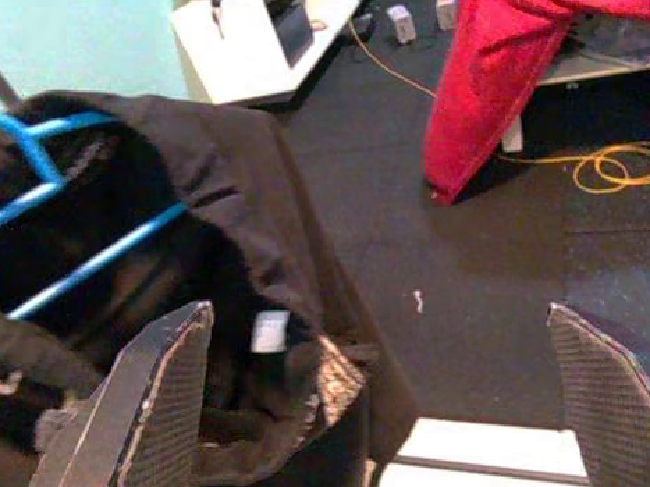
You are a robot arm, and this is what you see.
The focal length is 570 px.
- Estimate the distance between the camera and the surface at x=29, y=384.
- about 10.1 in
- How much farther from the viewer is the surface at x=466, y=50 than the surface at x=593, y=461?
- about 41.3 in
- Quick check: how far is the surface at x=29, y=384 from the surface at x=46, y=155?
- about 4.2 in
